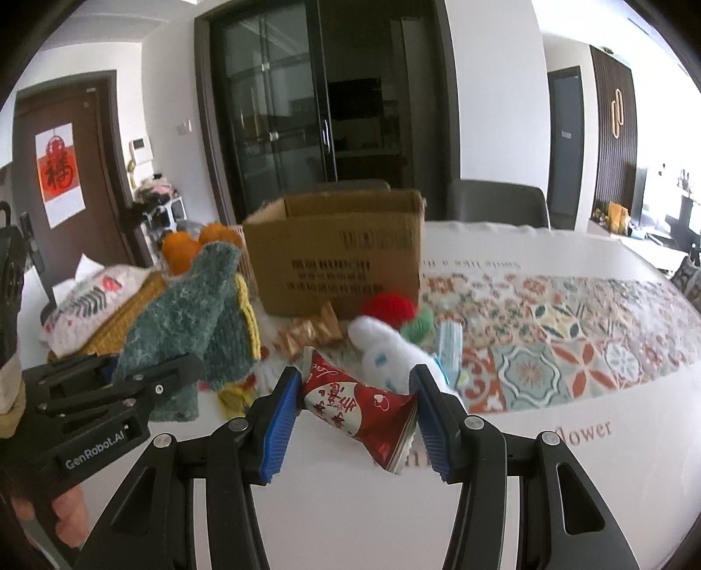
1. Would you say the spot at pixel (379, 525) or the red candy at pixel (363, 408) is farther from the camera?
spot at pixel (379, 525)
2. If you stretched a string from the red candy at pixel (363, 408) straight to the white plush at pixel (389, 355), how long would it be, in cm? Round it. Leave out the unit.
12
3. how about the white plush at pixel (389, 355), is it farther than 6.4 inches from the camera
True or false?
true
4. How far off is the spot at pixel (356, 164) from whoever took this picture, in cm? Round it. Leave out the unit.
308
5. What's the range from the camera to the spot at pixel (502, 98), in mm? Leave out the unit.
1009
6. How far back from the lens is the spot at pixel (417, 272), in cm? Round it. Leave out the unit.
32
